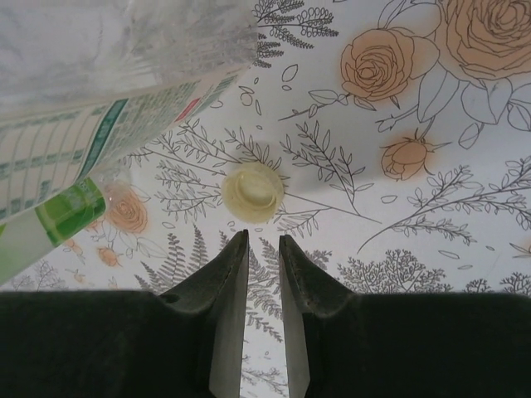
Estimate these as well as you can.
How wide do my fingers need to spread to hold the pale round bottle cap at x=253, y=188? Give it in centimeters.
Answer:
3.1 cm
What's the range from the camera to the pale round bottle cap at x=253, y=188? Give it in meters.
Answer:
0.171 m
